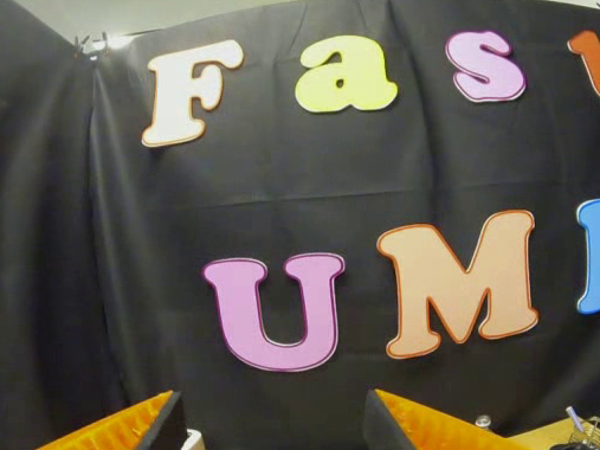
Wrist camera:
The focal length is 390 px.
[request] What distance separates the spot at pixel (594,182) from the camera (millimeters)?
[reply] 697 mm
[request] Quick one: the spot at pixel (433,373) or the spot at pixel (152,188), which is farther out from the camera?
[reply] The spot at pixel (152,188)
[request] Depth estimate for the spot at pixel (433,227), please. Report lengths in millimeters.
[reply] 730 mm
[request] What's the distance from my viewpoint to the spot at pixel (202,366) (millimeters)?
[reply] 757 mm
[request] does the spot at pixel (539,320) exceed 1000 mm in distance from the camera
(Y/N)
[reply] N
[request] 1300 mm: is the spot at pixel (469,323) farther than that from the camera? (Y/N)
[reply] N
